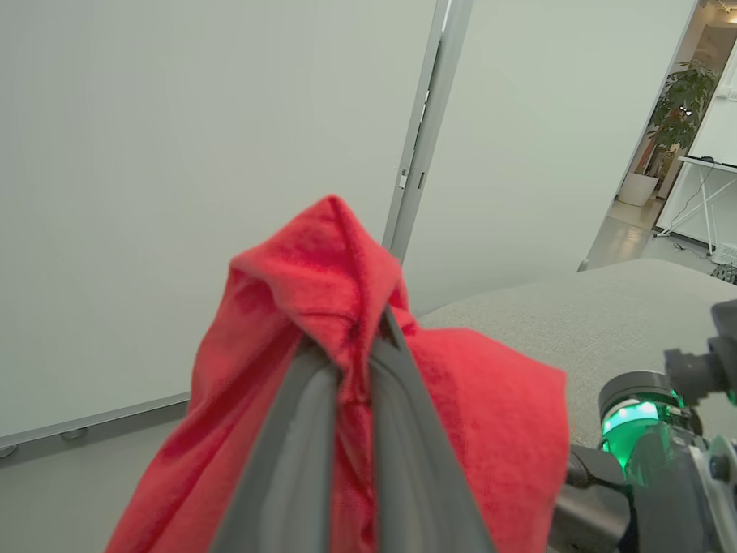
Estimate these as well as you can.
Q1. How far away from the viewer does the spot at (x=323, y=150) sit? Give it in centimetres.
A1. Roughly 63.2 centimetres from the viewpoint.

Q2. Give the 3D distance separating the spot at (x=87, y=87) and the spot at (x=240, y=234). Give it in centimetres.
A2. My estimate is 27.3 centimetres.

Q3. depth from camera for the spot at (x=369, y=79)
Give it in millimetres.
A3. Approximately 624 millimetres.

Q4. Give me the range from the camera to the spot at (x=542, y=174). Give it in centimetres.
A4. 104.1 centimetres from the camera.

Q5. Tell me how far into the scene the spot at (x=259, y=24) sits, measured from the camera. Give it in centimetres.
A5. Estimated at 48.2 centimetres.

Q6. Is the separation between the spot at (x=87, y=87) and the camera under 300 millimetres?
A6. no

